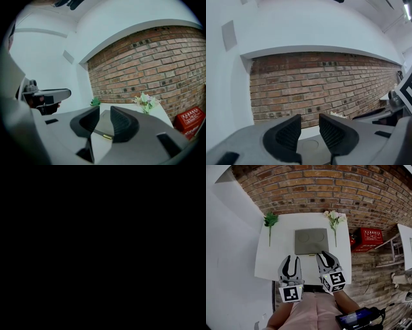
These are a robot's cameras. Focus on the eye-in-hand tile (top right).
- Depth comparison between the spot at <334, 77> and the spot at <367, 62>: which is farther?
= spot at <367, 62>
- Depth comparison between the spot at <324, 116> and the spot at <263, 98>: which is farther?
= spot at <263, 98>
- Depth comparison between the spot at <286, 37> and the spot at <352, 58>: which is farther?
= spot at <352, 58>
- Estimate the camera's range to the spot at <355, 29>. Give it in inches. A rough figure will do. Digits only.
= 27
